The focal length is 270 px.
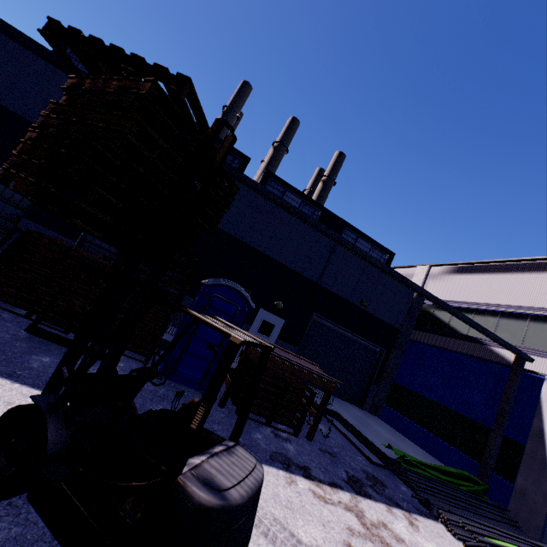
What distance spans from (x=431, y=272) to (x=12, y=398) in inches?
760

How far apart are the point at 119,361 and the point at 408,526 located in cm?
709

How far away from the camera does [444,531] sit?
6.18 m

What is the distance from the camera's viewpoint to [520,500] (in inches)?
356

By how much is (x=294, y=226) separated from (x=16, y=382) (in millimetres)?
11929

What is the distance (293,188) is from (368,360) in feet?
37.2

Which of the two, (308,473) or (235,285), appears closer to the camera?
(308,473)

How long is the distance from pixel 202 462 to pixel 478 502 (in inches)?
445

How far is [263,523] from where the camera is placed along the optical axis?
3.74 metres

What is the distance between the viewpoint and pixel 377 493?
6430mm

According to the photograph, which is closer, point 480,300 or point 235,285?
point 235,285

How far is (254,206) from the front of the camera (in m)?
13.5

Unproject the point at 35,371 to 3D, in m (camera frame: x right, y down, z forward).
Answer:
(-4.04, 1.66, 4.64)

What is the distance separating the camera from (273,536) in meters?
3.60

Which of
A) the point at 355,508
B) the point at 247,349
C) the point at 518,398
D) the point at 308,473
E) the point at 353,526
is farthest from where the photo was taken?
the point at 518,398

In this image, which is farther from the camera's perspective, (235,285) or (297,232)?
(297,232)

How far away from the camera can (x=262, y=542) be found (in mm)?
3416

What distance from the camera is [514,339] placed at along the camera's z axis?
11.7 m

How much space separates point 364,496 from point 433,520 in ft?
6.98

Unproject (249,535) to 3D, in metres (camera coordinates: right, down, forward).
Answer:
(-0.20, 2.24, 2.34)

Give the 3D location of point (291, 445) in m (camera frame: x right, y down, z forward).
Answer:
(0.45, 4.26, 6.76)

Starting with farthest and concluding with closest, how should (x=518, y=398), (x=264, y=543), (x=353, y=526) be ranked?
(x=518, y=398), (x=353, y=526), (x=264, y=543)

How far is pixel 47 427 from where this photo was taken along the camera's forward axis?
8.11 ft
